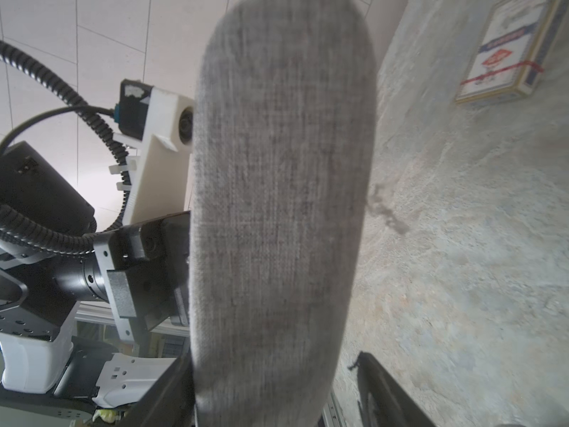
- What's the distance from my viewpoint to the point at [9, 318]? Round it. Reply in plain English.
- 19 cm from the camera.
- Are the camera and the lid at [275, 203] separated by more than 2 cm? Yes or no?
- Yes
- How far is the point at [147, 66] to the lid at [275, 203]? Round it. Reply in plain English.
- Roughly 59 cm.
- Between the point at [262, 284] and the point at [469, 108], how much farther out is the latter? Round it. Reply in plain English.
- 21 cm.
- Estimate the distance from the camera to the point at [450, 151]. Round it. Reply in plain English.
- The point at [450, 151] sits about 28 cm away.
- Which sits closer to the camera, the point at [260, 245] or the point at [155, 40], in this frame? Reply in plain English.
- The point at [260, 245], I think.
